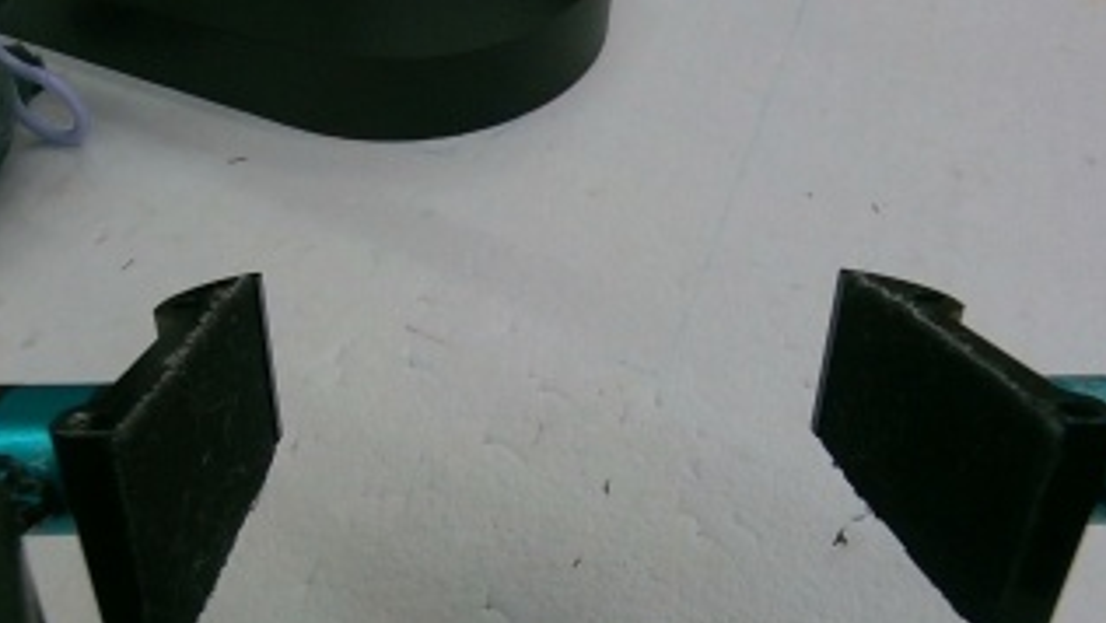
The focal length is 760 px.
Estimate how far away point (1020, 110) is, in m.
0.25
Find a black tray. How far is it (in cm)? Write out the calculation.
Position in the image: (358, 36)
Endpoints: (29, 40), (603, 40)
Span in the image = 603 - 29 = 574 px
Actual span ≈ 20.6 cm
Distance = focal length · actual span / span in the image = 760 · 20.6 / 574 = 27.3 cm
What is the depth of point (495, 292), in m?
0.21
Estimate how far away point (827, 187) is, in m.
0.23
